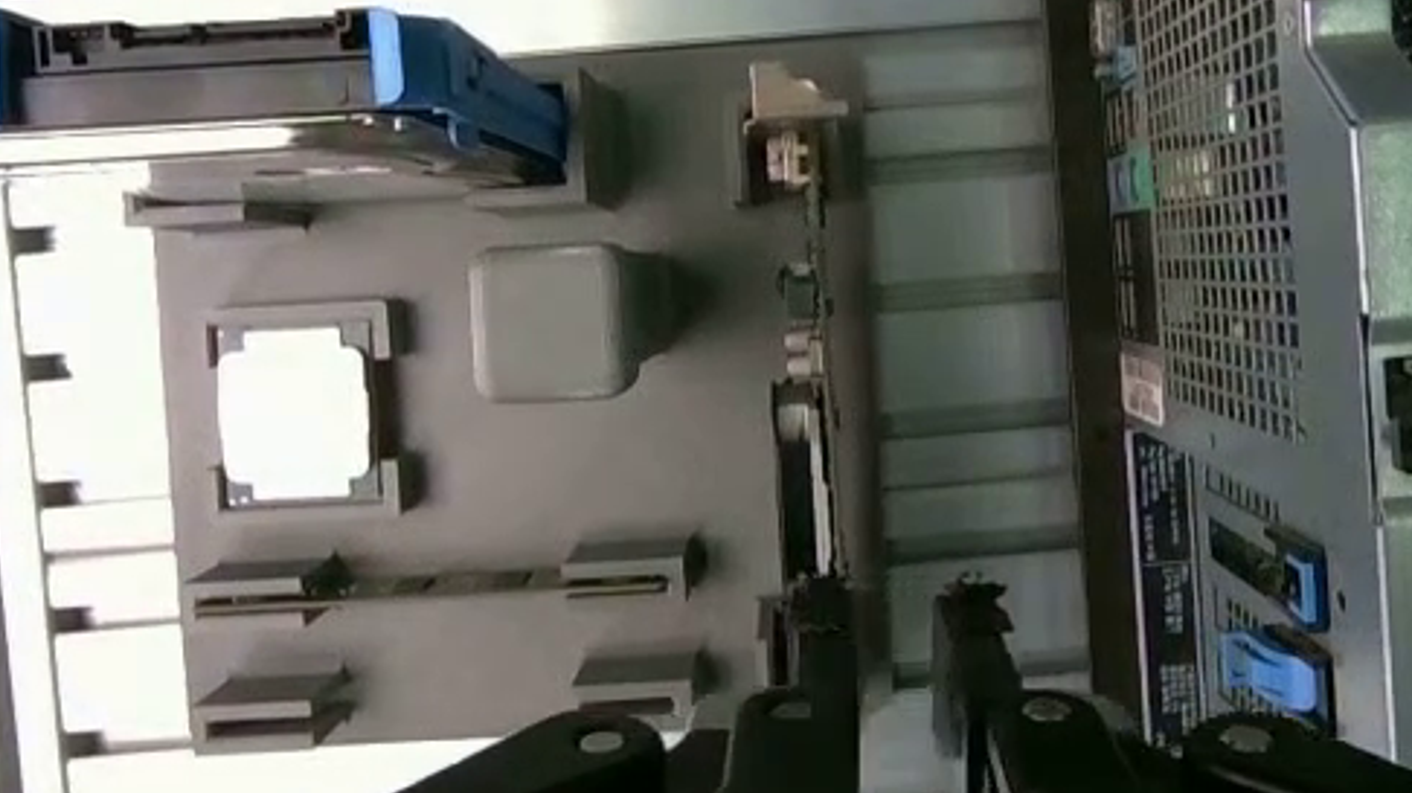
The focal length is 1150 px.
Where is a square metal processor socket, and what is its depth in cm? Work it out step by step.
Location: (300, 384)
Edge pixels: (300, 305), (310, 505)
Apparent size = sqrt((310 - 300)**2 + (505 - 305)**2) = 200 px
Physical size ~ 6.0 cm
Distance = focal length * physical size / apparent size = 1150 * 6.0 / 200 = 34.5 cm
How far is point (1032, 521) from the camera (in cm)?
36.0
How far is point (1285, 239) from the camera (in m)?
0.221
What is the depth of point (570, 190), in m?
0.311
